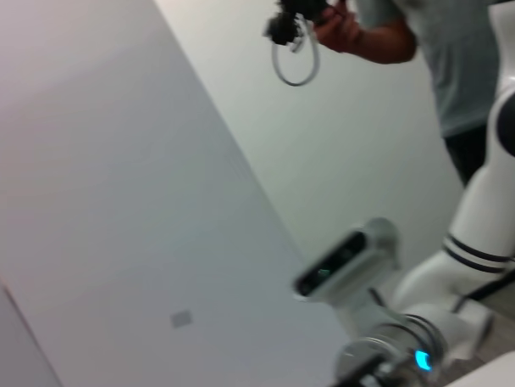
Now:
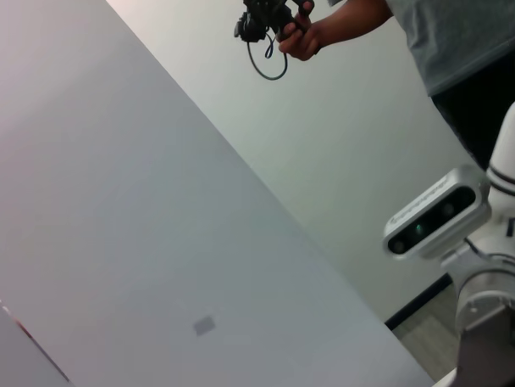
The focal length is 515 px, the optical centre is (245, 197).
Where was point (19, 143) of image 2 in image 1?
[37, 108]
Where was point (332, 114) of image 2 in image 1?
[346, 136]
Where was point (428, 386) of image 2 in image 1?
out of view
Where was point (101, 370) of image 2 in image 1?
[75, 342]
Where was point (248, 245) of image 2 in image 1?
[240, 247]
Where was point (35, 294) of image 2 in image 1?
[25, 256]
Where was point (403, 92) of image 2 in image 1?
[420, 128]
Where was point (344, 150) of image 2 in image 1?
[351, 174]
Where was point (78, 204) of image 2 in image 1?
[83, 177]
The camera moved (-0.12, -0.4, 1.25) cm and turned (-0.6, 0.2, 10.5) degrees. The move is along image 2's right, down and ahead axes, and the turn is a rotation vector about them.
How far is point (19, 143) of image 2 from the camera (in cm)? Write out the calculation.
Same point in image 1: (37, 108)
Lens distortion: small
Without the rotation = (37, 108) rotated by (0.6, -0.2, -10.5) degrees = (21, 142)
Parallax in x = 21 - 19 = 2 px, too small to triangulate
Estimated depth ≈ 77.1 cm
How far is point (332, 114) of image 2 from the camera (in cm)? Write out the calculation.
Same point in image 1: (346, 136)
Lens distortion: small
Without the rotation = (346, 136) rotated by (0.6, -0.2, -10.5) degrees = (331, 113)
Parallax in x = 331 - 332 = -1 px, too small to triangulate
Estimated depth ≈ 241.1 cm
